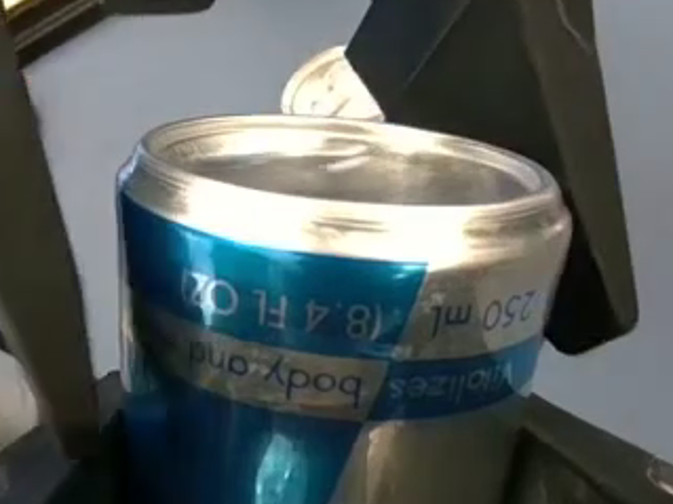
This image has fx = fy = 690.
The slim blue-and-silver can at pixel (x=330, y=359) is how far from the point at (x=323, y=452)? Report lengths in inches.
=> 0.4
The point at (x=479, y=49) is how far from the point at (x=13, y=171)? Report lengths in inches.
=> 3.0
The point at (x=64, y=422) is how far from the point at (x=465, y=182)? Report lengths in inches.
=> 2.3
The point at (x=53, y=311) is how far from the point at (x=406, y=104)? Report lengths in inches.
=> 3.4
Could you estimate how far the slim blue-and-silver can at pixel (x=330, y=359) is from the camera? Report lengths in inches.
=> 2.8
